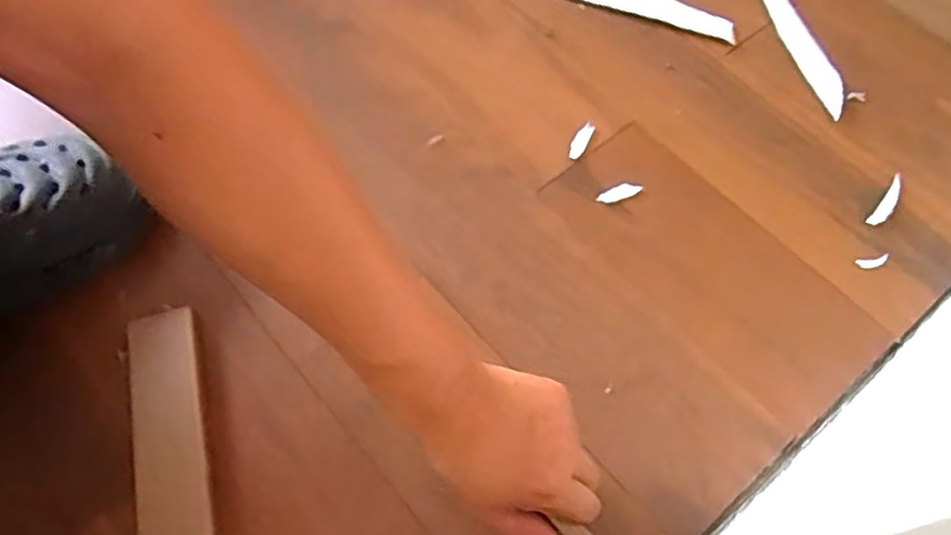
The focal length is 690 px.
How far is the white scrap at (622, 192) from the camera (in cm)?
60.0
